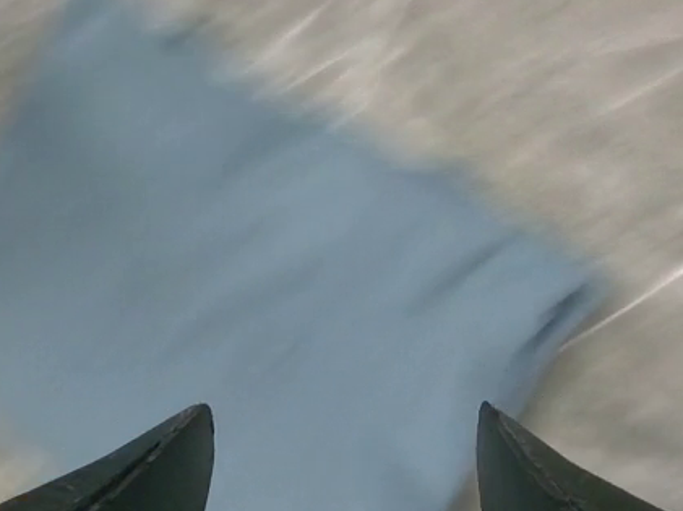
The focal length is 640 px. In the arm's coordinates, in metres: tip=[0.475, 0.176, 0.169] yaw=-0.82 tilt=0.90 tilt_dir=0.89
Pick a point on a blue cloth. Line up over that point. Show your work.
Blue cloth: at (163, 244)
Going straight down, the gripper lands at: (414, 387)
Offset right in the picture ~ -0.126 m
Offset up in the picture ~ 0.071 m
Picture right, in the arm's axes = (cos(yaw), sin(yaw)) = (cos(-0.82), sin(-0.82)) = (0.682, -0.731)
Picture up, in the arm's axes = (-sin(yaw), cos(yaw)) = (0.731, 0.682)
Move = offset right * picture right + offset up * picture up = -0.126 * (0.682, -0.731) + 0.071 * (0.731, 0.682) = (-0.034, 0.141) m
Target = tip + move = (0.475, 0.176) + (-0.034, 0.141) = (0.441, 0.317) m
Length of the move = sqrt((-0.034)**2 + 0.141**2) = 0.145 m
Lined up to begin with (within 0.02 m)? 0.145 >= 0.02, so no
